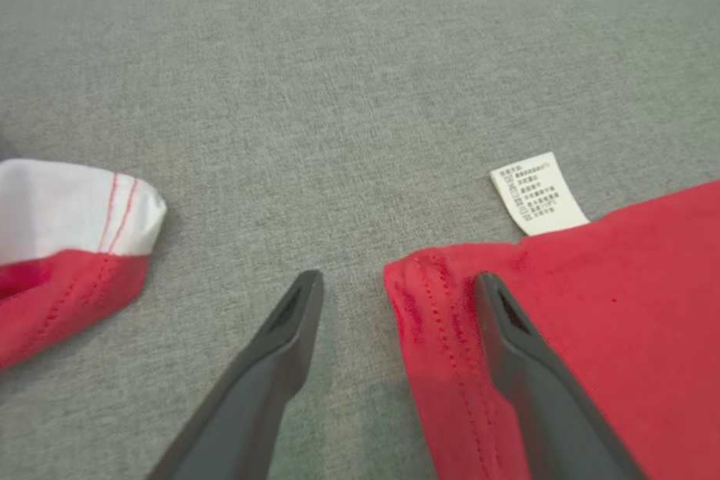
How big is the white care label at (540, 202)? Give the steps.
Physical size ≈ 2.9 cm
Edge pixels: (519, 162), (555, 230)
Size in the image = sqrt((555 - 519)^2 + (230 - 162)^2) = 77 px
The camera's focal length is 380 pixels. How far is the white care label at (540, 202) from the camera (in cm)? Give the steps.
Depth = focal length * physical size / size in the image = 380 * 2.9 / 77 = 14.3 cm
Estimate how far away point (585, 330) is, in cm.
11.6
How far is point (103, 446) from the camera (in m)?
0.102
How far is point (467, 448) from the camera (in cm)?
10.3
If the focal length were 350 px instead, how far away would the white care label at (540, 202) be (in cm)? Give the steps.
Depth = focal length * physical size / size in the image = 350 * 2.9 / 77 = 13.2 cm
